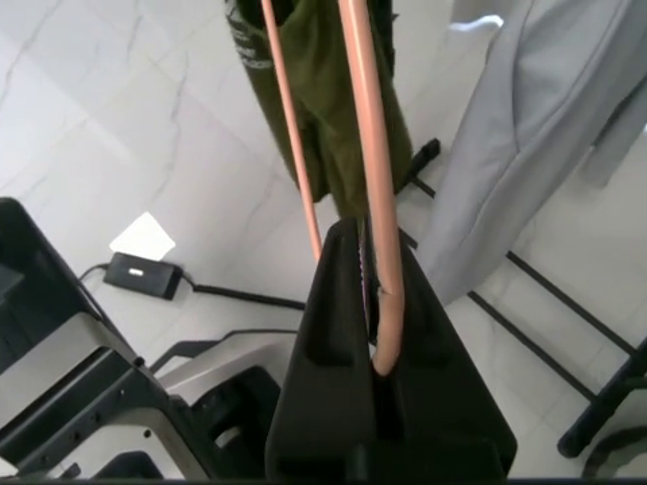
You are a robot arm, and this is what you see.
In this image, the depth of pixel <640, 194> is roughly 1.10 meters.
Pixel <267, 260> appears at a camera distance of 1.21 meters.
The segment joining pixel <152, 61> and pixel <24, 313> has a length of 1.33 meters.
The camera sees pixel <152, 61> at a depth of 1.55 meters.
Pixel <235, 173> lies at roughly 1.33 meters from the camera.
